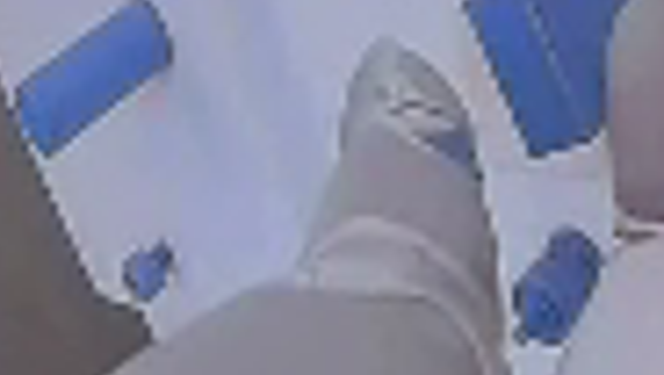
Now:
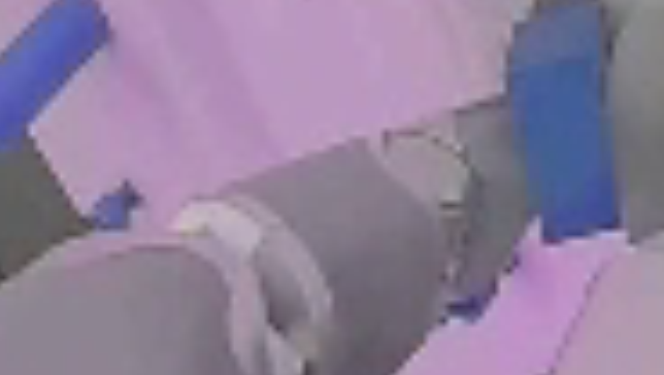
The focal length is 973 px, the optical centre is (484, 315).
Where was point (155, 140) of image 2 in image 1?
[197, 179]
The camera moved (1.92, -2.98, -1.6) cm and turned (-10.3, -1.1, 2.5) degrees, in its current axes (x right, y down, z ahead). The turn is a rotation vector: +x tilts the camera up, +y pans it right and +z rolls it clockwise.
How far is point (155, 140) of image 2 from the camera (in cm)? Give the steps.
Match in image 1: (197, 179)
Lens distortion: too large to triangulate
Estimated depth: about 25.8 cm
